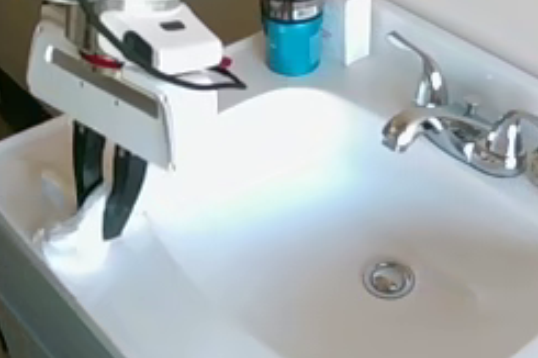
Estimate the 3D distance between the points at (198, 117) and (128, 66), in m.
0.065
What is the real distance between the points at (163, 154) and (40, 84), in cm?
16.3
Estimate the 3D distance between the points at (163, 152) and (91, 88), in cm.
9.6
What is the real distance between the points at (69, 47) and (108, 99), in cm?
6.2
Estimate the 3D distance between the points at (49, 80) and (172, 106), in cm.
16.3
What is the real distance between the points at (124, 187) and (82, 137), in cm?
6.2
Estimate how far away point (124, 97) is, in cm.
68.3
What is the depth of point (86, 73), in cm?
71.1
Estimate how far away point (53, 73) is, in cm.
73.5
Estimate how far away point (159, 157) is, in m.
0.665
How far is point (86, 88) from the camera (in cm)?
71.0
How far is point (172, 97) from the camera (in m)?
0.638
